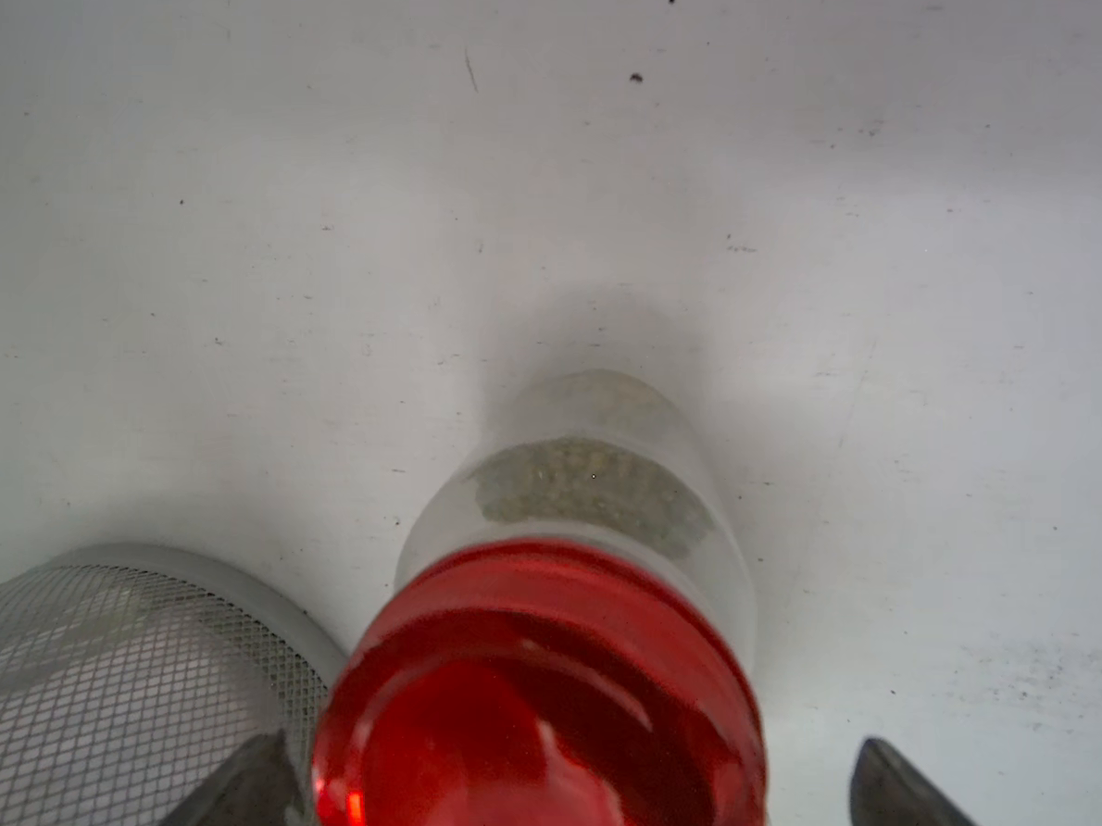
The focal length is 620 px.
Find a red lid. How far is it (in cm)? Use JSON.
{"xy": [542, 760], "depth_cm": 7.9}
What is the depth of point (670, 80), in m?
0.186
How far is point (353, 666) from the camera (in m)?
0.084
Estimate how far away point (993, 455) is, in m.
0.201
